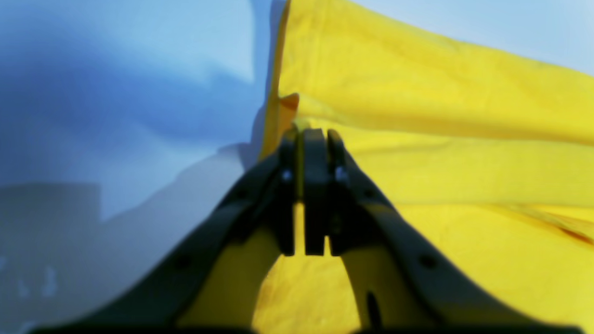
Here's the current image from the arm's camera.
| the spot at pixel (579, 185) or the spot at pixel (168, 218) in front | the spot at pixel (168, 218) |
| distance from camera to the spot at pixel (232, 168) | 0.169 metres |
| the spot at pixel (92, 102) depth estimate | 0.152 metres |
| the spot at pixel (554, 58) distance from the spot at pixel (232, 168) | 0.264 metres |
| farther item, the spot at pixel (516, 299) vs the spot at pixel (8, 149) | the spot at pixel (516, 299) |
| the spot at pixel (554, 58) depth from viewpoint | 0.224 metres |
